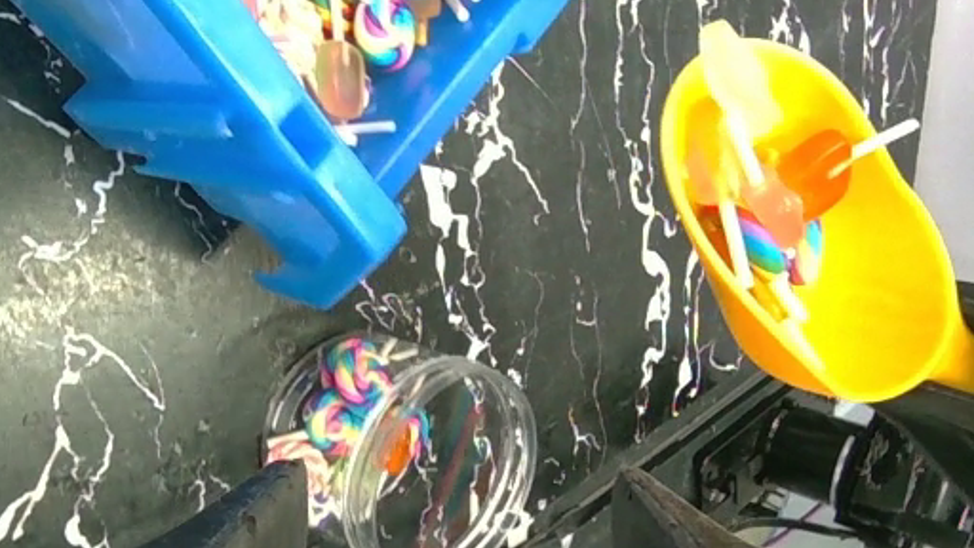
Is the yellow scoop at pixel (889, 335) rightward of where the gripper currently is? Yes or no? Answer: yes
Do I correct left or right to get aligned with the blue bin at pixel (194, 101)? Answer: left
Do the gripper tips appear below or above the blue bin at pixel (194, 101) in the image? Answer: below
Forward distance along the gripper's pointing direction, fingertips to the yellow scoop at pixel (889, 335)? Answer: approx. 7.3 cm
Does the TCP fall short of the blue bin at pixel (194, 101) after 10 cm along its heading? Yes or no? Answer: no
